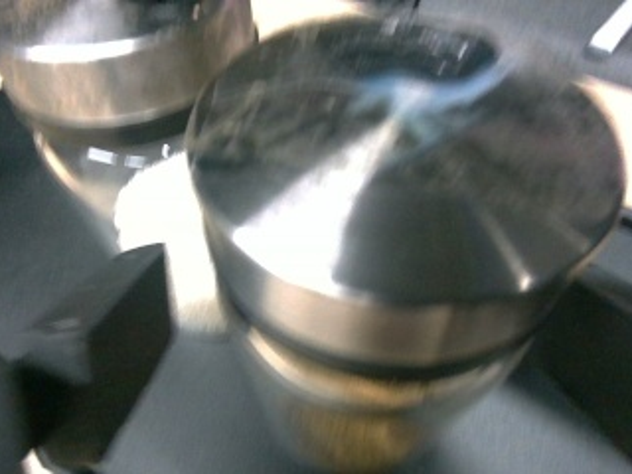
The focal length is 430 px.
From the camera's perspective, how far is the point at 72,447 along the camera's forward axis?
6.2 centimetres

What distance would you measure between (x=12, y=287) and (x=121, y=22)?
14.9cm

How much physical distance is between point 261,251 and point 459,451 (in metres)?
0.128

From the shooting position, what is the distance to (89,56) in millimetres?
98

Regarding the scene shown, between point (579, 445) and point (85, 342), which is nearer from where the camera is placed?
point (85, 342)

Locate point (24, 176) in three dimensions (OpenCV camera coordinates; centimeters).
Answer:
(-16.2, -3.4, 23.3)

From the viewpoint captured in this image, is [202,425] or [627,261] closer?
[202,425]

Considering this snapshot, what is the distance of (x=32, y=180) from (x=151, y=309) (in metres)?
0.201

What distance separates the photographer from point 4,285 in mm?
193

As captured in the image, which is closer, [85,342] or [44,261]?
[85,342]

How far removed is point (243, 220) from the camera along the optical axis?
6.8cm

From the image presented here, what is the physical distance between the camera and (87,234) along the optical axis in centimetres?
20.8

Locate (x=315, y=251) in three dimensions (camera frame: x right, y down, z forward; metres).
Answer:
(0.000, 0.002, 0.065)

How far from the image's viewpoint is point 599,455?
0.492 ft

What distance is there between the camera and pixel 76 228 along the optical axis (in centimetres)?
21.0

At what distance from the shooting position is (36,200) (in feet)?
0.730

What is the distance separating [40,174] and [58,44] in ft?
0.539
